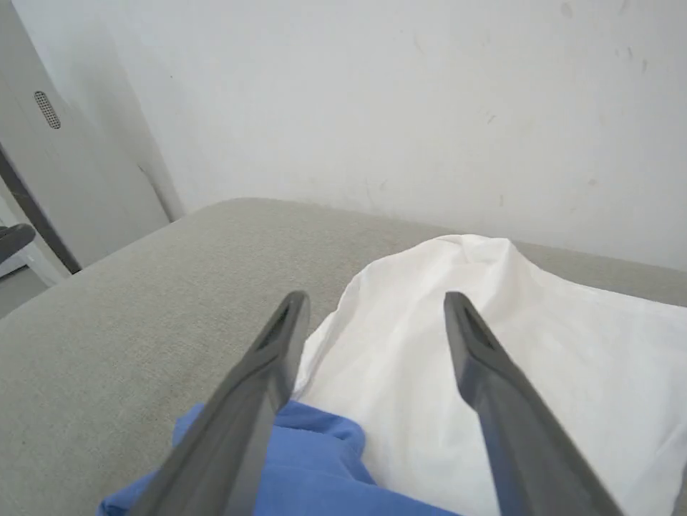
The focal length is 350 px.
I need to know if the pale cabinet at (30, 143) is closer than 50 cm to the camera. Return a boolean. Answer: False
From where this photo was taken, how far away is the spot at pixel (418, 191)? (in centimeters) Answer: That's 64.7 cm.
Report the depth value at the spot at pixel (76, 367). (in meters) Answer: 0.367 m, roughly.
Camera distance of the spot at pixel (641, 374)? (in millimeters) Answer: About 227 mm.
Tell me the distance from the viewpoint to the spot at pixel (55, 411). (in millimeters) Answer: Roughly 331 mm.
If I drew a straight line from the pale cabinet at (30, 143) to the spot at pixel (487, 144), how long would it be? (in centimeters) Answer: Roughly 120.1 cm.
